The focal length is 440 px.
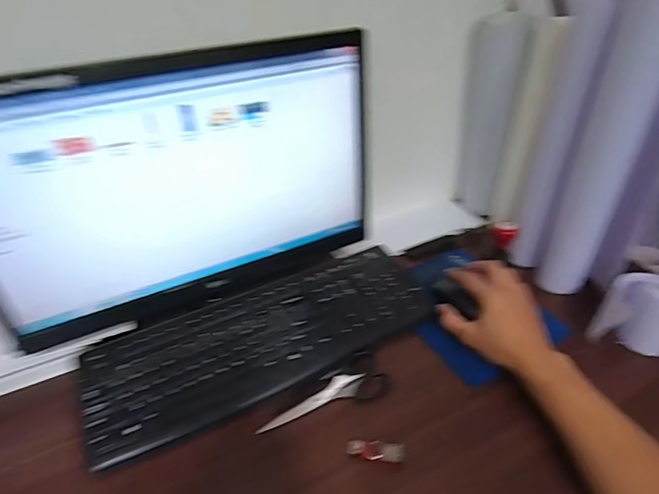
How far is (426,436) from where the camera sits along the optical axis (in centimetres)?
44.8

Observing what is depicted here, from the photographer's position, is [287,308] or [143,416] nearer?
[143,416]

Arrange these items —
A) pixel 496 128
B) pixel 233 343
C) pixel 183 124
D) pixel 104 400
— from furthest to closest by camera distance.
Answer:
pixel 496 128 → pixel 233 343 → pixel 104 400 → pixel 183 124

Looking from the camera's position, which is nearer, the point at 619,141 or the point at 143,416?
the point at 143,416

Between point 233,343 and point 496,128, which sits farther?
point 496,128

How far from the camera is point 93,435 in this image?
446 mm

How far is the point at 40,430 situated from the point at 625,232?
32.89 inches

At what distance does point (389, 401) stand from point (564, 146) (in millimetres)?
393

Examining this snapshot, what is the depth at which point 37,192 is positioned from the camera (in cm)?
41.1

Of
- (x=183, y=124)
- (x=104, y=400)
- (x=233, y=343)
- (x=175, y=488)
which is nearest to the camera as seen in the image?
(x=175, y=488)

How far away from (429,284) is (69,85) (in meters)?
0.508

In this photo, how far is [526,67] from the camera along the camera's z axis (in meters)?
0.618

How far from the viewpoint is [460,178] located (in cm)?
82.7

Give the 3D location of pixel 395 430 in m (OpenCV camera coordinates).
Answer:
(0.069, 0.192, 0.456)

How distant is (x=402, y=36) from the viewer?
0.816 m

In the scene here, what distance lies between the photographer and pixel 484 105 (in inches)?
27.90

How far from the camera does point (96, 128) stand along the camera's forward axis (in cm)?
40.6

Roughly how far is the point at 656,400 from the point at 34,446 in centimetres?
79.6

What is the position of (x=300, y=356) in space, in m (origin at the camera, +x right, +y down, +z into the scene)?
(-0.035, 0.133, 0.529)

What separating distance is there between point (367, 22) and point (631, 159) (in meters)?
0.528

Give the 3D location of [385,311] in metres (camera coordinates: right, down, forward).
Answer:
(0.076, 0.087, 0.591)

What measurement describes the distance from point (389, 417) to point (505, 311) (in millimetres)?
191

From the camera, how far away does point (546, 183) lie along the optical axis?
610 mm
